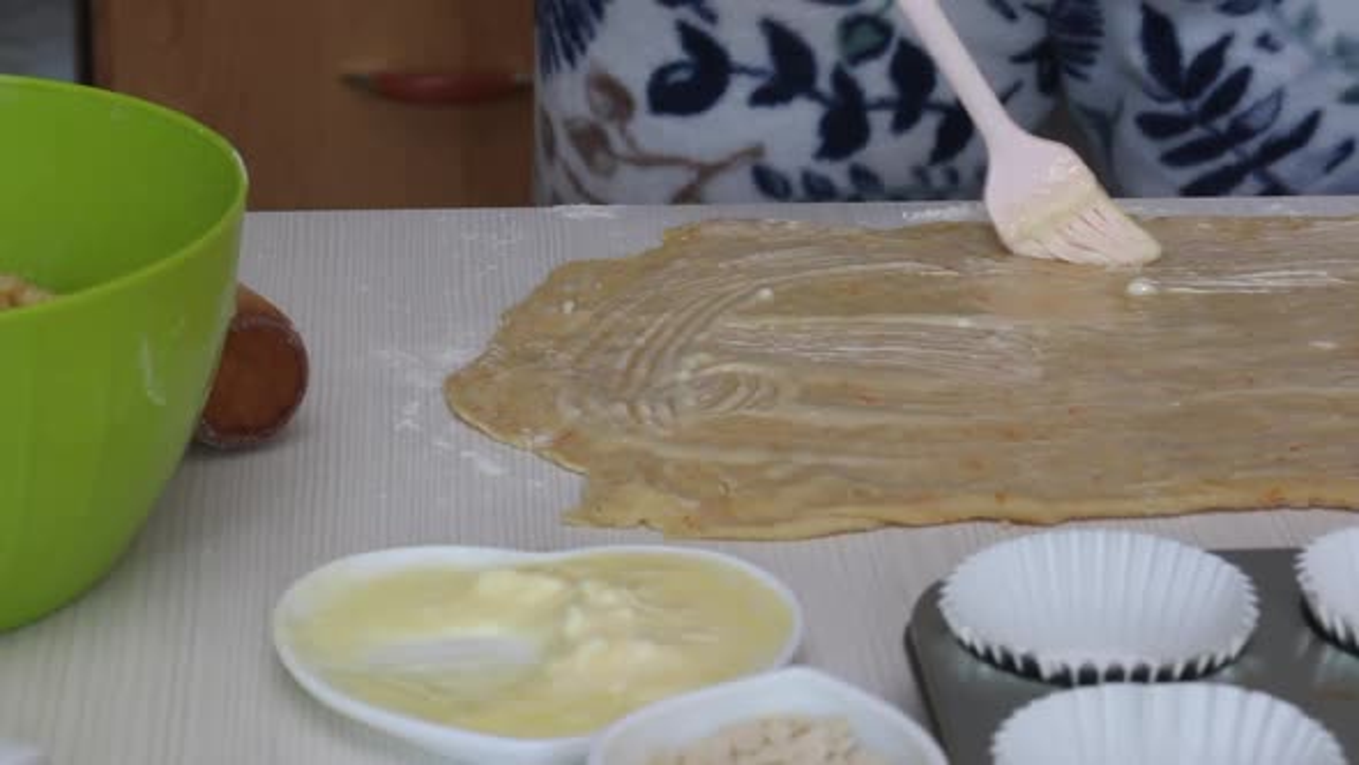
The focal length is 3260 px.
depth from camera for the white baking cup at <1099, 607>
Tell me briefly. 72.5 cm.
Report the depth value at the brush bristles. Tell me briefly. Somewhere near 95.9 cm.
What is the depth value of the spot at pixel <1152, 584>? Tell me briefly. About 72.7 cm from the camera.
So how far away from us is the spot at pixel <1348, 422> in this picture? Tell me briefly. Maybe 84.5 cm.
What's farther from the viewpoint: the spot at pixel <1010, 305> or the spot at pixel <1010, 586>? Answer in a sentence. I'd go with the spot at pixel <1010, 305>.
